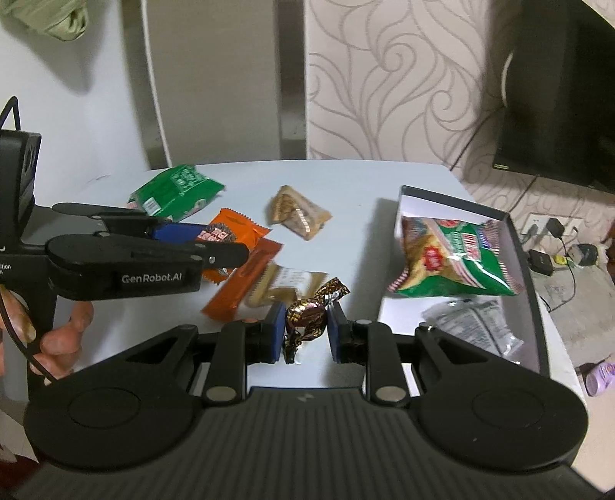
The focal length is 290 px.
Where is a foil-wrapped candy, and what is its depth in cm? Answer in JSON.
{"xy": [307, 317], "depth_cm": 13.3}
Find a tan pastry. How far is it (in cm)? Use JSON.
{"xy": [297, 213], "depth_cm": 34.9}
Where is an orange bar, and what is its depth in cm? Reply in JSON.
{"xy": [246, 281], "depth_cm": 28.8}
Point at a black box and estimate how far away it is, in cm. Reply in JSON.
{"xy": [540, 261], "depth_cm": 76.8}
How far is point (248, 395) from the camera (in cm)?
5.7
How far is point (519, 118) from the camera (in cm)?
47.3
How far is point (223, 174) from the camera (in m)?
0.493
